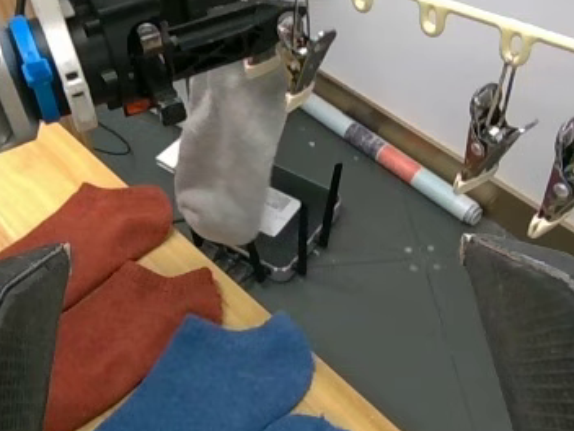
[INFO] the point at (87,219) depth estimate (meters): 0.496
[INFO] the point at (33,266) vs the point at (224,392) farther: point at (224,392)
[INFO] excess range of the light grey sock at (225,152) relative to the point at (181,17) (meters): 0.076
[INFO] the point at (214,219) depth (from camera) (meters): 0.442
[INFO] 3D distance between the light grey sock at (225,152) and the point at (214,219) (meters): 0.061
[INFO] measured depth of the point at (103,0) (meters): 0.272
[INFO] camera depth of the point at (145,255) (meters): 0.484
